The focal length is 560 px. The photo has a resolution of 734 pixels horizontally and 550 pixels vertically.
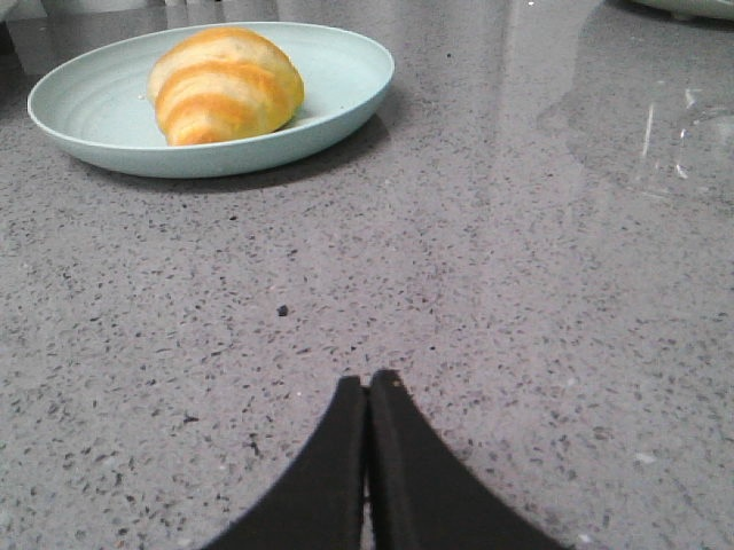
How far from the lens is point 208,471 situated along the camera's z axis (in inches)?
5.92

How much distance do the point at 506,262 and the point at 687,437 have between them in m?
0.086

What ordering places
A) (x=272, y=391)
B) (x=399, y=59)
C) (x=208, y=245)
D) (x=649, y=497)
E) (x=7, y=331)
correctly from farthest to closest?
(x=399, y=59), (x=208, y=245), (x=7, y=331), (x=272, y=391), (x=649, y=497)

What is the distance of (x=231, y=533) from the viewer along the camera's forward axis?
0.212 ft

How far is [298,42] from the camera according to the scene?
0.399 metres

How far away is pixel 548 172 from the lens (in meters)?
0.271

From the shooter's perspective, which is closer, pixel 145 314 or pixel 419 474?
pixel 419 474

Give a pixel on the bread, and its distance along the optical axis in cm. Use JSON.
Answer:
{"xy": [224, 86], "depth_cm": 28.0}

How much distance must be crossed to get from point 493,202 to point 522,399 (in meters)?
0.111

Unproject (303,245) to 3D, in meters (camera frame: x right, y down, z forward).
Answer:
(-0.028, -0.007, 0.231)

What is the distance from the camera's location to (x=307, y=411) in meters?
0.164

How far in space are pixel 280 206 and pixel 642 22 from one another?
0.371m

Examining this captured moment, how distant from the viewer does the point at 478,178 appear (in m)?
0.269

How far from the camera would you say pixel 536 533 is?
0.206ft

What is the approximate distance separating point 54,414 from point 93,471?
2.7 centimetres

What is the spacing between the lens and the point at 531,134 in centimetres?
30.5

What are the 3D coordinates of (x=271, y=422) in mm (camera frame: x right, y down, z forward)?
(-29, 46, 162)

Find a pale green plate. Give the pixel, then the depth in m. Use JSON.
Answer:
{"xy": [344, 80], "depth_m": 0.364}

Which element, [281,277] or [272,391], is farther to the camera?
[281,277]
